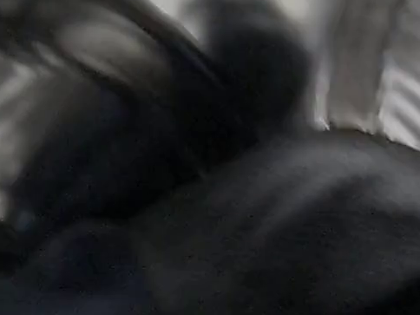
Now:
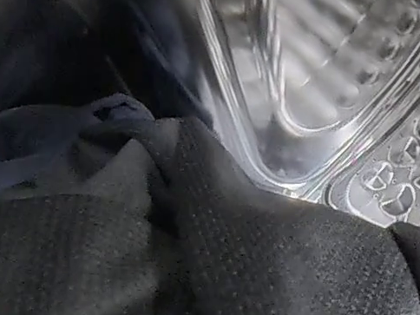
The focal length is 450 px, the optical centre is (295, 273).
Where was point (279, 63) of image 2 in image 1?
hidden
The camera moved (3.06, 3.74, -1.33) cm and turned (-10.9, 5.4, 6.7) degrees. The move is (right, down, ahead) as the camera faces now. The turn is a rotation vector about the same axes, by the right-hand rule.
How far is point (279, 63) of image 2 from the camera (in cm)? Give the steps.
Match in image 1: hidden, so can't triangulate
Depth ≈ 27.5 cm
